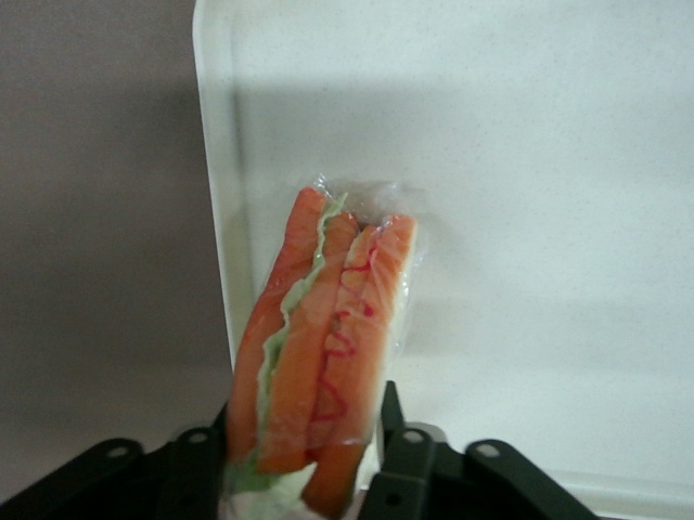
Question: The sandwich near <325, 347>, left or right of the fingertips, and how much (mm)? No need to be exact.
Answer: 4 mm to the right

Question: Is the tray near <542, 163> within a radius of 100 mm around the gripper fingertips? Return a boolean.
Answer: false

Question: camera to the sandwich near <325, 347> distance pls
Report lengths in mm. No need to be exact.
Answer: 130 mm

